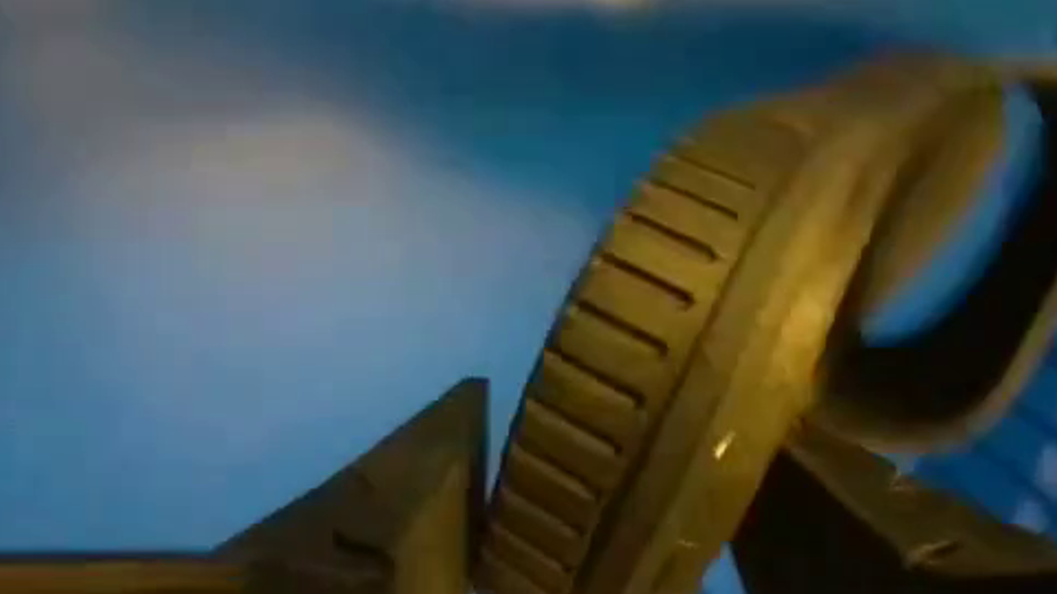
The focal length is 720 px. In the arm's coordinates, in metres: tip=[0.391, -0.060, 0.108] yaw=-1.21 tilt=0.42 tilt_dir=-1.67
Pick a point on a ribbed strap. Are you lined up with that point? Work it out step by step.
Ribbed strap: at (688, 397)
Where the gripper would land: (433, 167)
Gap right in the picture ~ -0.005 m, ignoring height (the point only appears right of the landing spot because of the viewpoint)
Gap up in the picture ~ 0.026 m, ignoring height (the point only appears below the landing spot because of the viewpoint)
Picture right, in the arm's axes = (cos(yaw), sin(yaw)) = (cos(-1.21), sin(-1.21)) = (0.353, -0.936)
Picture up, in the arm's axes = (-sin(yaw), cos(yaw)) = (0.936, 0.353)
Move = gap right * picture right + gap up * picture up = -0.005 * (0.353, -0.936) + 0.026 * (0.936, 0.353) = (0.023, 0.014) m
New position = tip + move = (0.391, -0.060) + (0.023, 0.014) = (0.414, -0.046) m
Distance to move = sqrt(0.023**2 + 0.014**2) = 0.027 m
Lined up (within 0.02 m)? 0.027 >= 0.02, so no
